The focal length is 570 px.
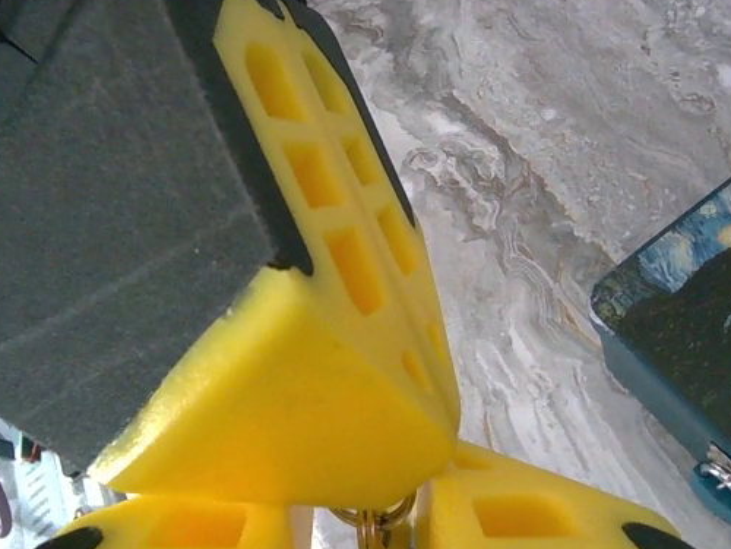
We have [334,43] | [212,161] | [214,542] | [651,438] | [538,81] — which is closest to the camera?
[212,161]

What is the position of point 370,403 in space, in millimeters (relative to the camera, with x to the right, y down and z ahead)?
(1, 14, 62)

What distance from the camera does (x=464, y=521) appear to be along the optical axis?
2.61 inches

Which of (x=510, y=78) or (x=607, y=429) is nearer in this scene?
(x=607, y=429)

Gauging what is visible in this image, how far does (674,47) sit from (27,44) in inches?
17.43

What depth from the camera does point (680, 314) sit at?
242 mm

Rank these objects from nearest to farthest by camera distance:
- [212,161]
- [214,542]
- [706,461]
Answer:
[212,161] < [214,542] < [706,461]

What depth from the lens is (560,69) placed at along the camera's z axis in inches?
16.81

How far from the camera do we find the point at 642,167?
0.36 meters

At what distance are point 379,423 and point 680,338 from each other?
0.709 ft

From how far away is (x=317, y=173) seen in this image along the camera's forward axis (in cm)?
6.8

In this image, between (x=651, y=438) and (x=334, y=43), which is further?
(x=651, y=438)

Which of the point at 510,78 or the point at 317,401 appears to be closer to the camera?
the point at 317,401

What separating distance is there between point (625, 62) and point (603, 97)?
34mm

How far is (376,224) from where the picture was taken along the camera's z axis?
0.249 feet

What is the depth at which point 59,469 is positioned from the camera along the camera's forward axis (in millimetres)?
443

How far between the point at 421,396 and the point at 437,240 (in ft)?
1.11

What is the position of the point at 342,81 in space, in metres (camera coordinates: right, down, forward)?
(-0.004, -0.031, 0.090)

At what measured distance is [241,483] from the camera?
2.61 inches

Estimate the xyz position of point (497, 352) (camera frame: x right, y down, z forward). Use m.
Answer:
(0.079, 0.046, 0.346)

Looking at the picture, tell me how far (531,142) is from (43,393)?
1.291ft

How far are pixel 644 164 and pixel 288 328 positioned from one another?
369mm

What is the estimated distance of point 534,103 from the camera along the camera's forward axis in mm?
422
